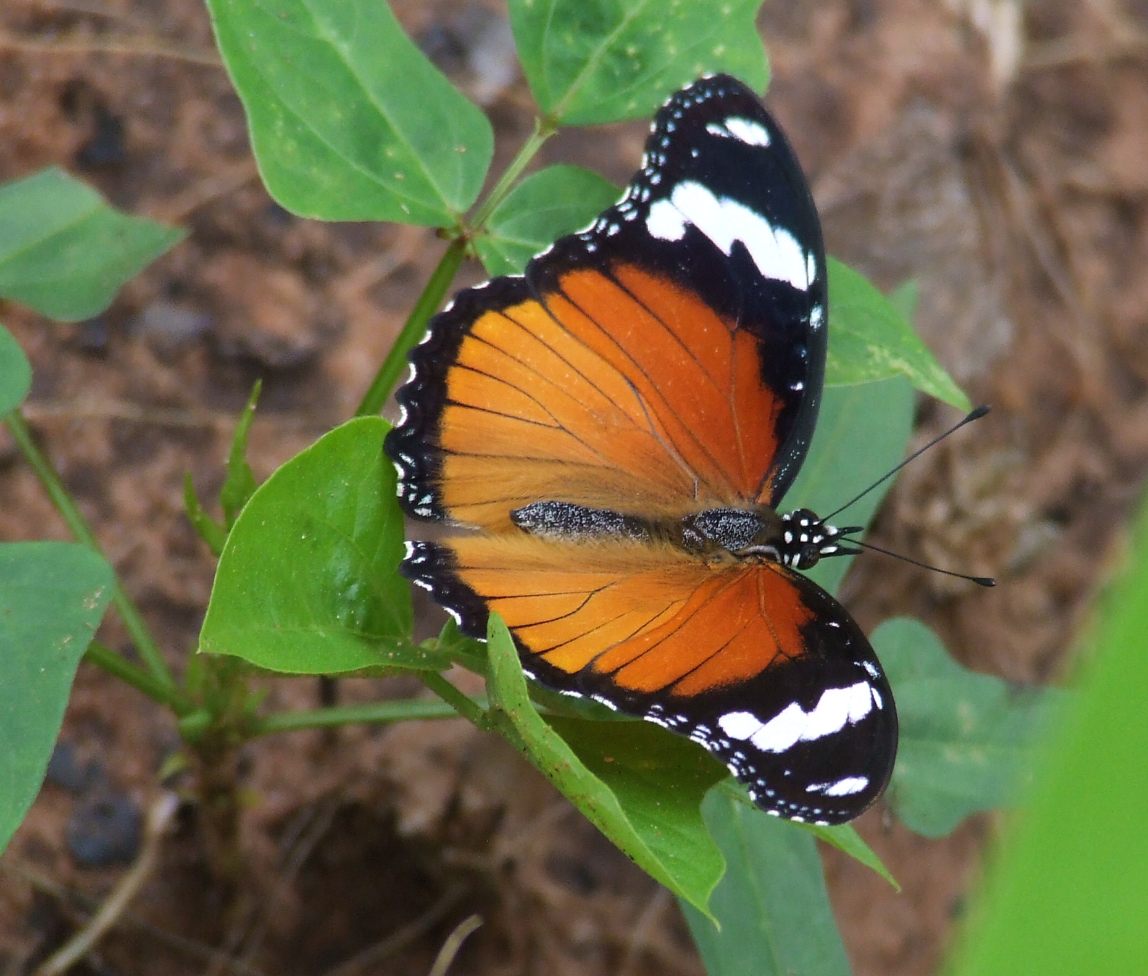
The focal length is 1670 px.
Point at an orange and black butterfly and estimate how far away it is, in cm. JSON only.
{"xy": [655, 465], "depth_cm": 15.7}
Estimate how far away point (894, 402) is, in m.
0.159
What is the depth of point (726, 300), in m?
0.151
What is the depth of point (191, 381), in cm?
18.4
